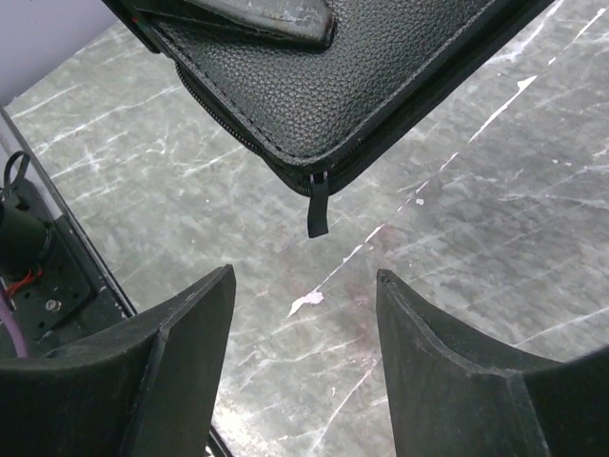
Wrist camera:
Looking at this photo, is the surface at (135, 173) or the black zip case @ (365, 67) farther from where the picture was taken?
=> the surface at (135, 173)
I want to know how far the surface at (133, 266) is from the camera. Answer in inches. Say it as you would aloud.
=> sixteen inches
How far does the camera sit from the surface at (147, 70) in inches? Say it as you would aloud.
=> twenty-one inches
Find the depth of the surface at (587, 249). Answer in inches. Say it as you would aloud.
=> twelve inches
Estimate how far the black zip case @ (365, 67) lies from the surface at (587, 249) in the physical scene. Answer in inches. Say it as you would aloud.
=> eleven inches
Determine the distance from the surface at (133, 266) to the surface at (147, 70). Answer in inches. Say it as you would aloud.
=> eleven inches
Roughly how far is the surface at (466, 231) from the surface at (289, 319) in the actual scene in inches? Say it as you would aloud.
=> seven inches
How far from the surface at (127, 160) is the surface at (135, 173) in inches? Say it as you would aloud.
=> one inch
